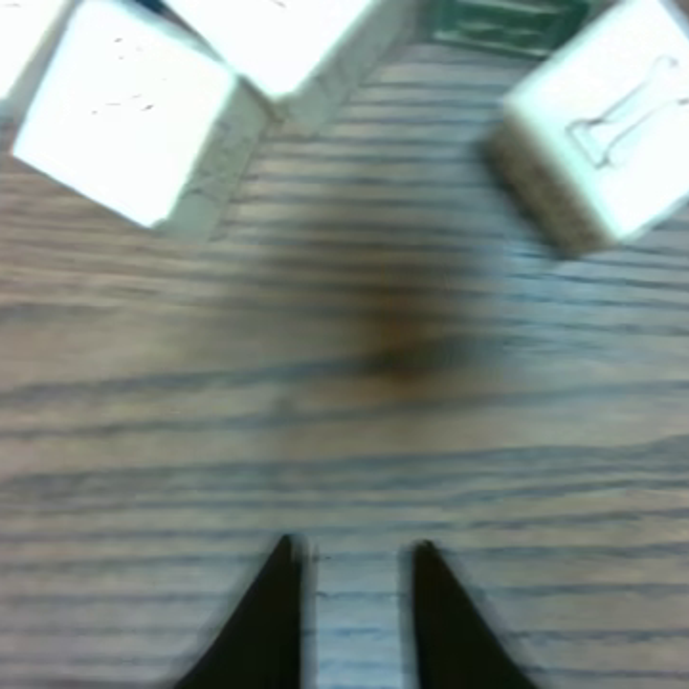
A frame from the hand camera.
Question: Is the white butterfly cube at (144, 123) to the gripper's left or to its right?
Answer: I'd say left.

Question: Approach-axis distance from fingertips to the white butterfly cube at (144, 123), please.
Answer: 3.8 centimetres.

